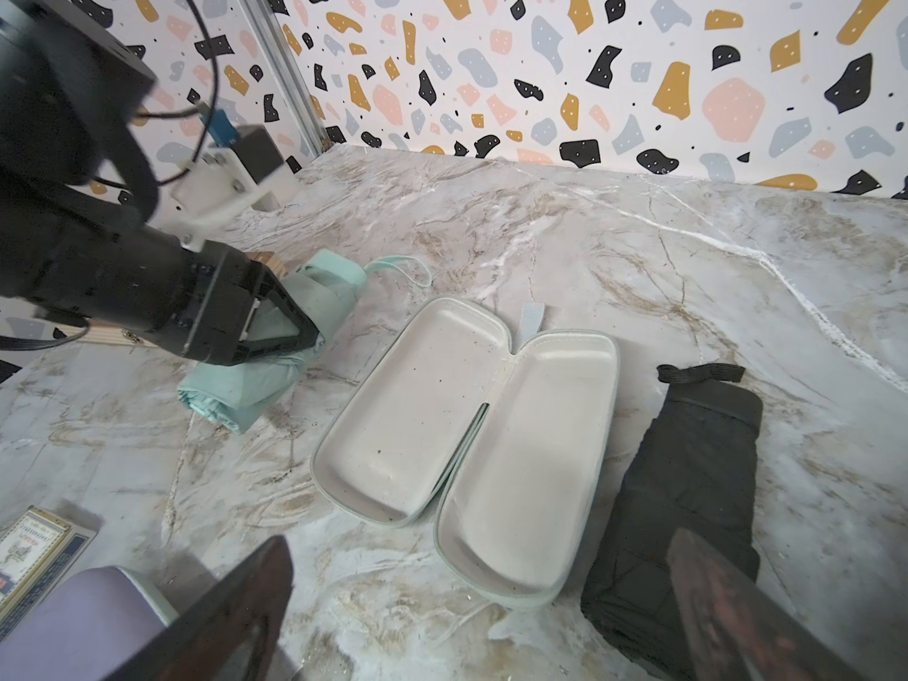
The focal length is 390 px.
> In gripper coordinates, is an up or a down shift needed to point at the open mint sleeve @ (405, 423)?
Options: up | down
down
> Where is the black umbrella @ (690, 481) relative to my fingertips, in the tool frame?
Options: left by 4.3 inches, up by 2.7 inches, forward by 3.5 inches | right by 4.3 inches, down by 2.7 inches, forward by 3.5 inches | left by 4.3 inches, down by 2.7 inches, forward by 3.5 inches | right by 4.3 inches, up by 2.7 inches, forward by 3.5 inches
right by 4.3 inches, down by 2.7 inches, forward by 3.5 inches
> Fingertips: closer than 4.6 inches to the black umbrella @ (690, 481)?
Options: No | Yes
No
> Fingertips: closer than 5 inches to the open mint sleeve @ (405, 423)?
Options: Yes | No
No
